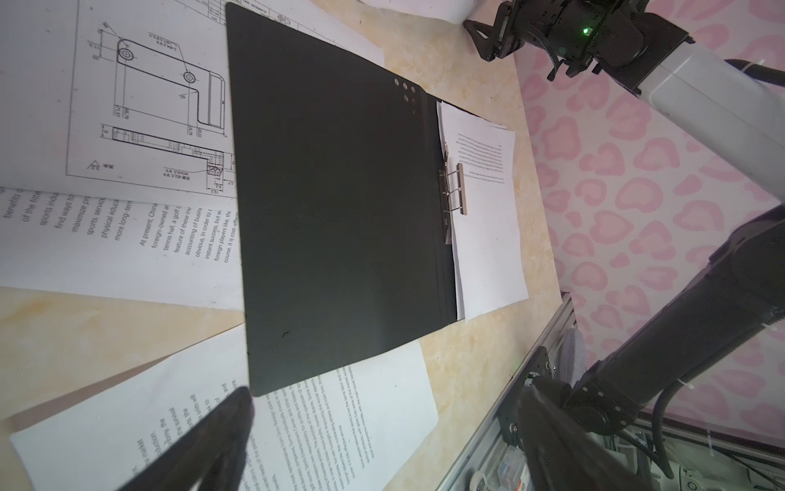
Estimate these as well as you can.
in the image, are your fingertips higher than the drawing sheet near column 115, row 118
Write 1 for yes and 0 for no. 0
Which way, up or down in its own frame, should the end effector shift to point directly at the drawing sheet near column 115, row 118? up
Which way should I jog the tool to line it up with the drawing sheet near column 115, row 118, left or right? left
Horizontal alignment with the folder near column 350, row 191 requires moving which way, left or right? left
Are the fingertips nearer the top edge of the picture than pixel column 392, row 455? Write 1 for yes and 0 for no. 1
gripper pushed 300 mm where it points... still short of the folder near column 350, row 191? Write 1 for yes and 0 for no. 0
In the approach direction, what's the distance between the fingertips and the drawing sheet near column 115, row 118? approximately 0.138 m
